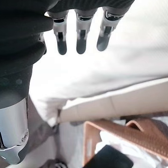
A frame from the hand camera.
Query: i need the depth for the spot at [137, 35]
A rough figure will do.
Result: 0.29 m
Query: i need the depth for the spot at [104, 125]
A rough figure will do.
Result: 0.57 m
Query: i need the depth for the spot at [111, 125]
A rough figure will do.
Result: 0.58 m
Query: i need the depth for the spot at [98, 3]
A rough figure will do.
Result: 0.10 m
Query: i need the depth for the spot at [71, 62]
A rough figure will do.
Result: 0.41 m
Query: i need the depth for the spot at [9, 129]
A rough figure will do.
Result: 0.07 m
